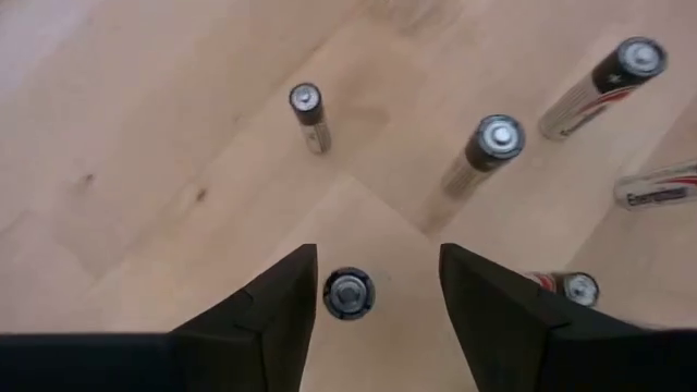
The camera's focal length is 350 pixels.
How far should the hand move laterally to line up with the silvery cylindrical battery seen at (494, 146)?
right by 31 millimeters
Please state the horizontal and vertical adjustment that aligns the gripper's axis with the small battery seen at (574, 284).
right by 53 millimeters, down by 1 millimeter
